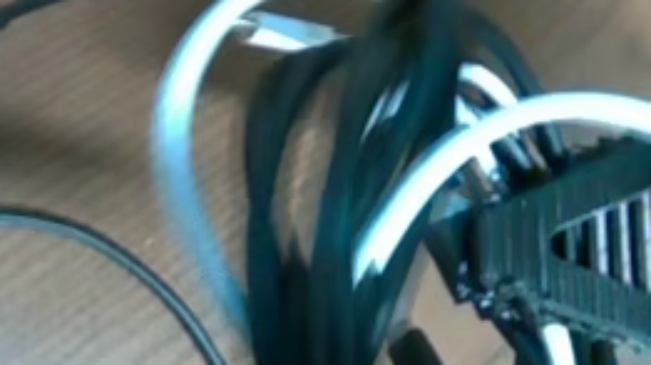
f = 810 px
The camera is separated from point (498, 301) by 15.9 cm.
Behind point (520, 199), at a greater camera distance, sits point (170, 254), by 10.1 cm.
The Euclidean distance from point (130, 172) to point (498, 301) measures 13.7 cm.
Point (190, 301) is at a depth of 26.1 cm.
